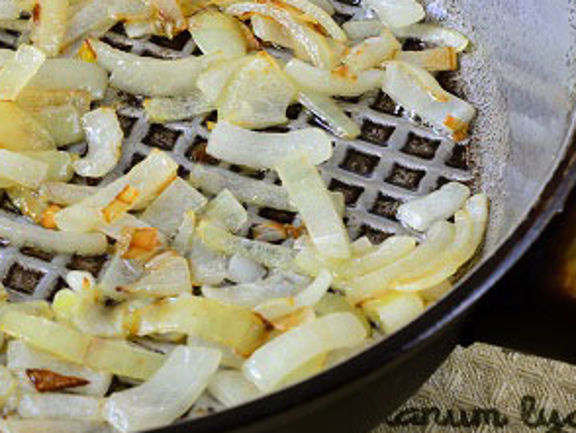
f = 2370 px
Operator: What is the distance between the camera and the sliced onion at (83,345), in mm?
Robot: 523 millimetres
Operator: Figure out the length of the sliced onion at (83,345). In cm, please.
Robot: 3.6 centimetres
